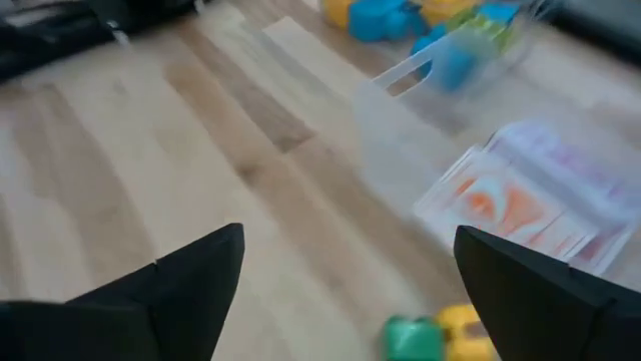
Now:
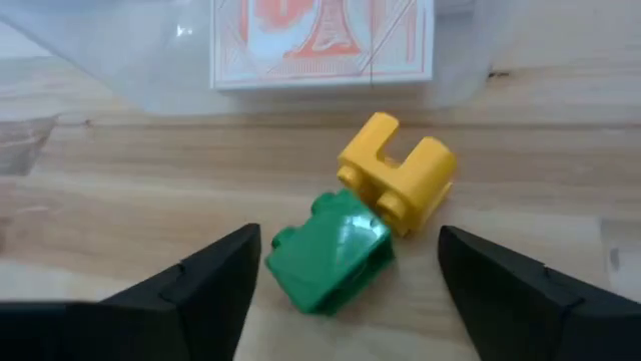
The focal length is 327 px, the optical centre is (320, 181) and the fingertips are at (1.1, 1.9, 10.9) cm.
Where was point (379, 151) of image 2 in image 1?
[463, 324]
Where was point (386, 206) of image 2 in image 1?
[446, 350]
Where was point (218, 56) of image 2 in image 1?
[426, 201]
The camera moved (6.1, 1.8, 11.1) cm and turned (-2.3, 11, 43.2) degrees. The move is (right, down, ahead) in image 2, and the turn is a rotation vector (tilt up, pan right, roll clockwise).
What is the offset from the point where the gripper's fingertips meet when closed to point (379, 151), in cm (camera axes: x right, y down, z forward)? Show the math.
Same point in image 1: (463, 324)
Lens distortion: small
With the camera's turn undone = (463, 324) rotated by (2.3, -11, -43.2) degrees = (445, 197)
Shift in x = 445 - 379 = 66 px
Pixels from centre = 445 - 320 = 125 px
Depth = (focal length · move right - pixels from centre · move ahead) / shift = (327 · 6.1 - 125 · 11.1) / 66 = (1994.7 - 1387.5) / 66 = 607.2 / 66 = 9.2 cm
Right of the camera = (x - centre x) · depth / focal length = (379 - 320) · 9.2 / 327 = 1.7 cm
Down from the camera = (y - centre y) · depth / focal length = (151 - 181) · 9.2 / 327 = -0.8 cm
From the fingertips = (right, down, depth) - fingertips = (1.7, -0.8, 9.2) - (1.1, 1.9, 10.9) = (0.6, -2.7, -1.7) cm
Is that point where the fingertips would close? no
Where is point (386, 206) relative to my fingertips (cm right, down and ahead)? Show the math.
Same point in image 1: (446, 350)
Lens distortion: small
With the camera's turn undone = (446, 350) rotated by (2.3, -11, -43.2) degrees = (450, 225)
Shift in x = 450 - 386 = 64 px
Pixels from centre = 450 - 320 = 130 px
Depth = (focal length · move right - pixels from centre · move ahead) / shift = (327 · 6.1 - 130 · 11.1) / 64 = (1994.7 - 1443) / 64 = 551.7 / 64 = 8.6 cm
Right of the camera = (x - centre x) · depth / focal length = (386 - 320) · 8.6 / 327 = 1.7 cm
Down from the camera = (y - centre y) · depth / focal length = (206 - 181) · 8.6 / 327 = 0.7 cm
From the fingertips = (right, down, depth) - fingertips = (1.7, 0.7, 8.6) - (1.1, 1.9, 10.9) = (0.6, -1.2, -2.3) cm
Is that point where the fingertips would close? no
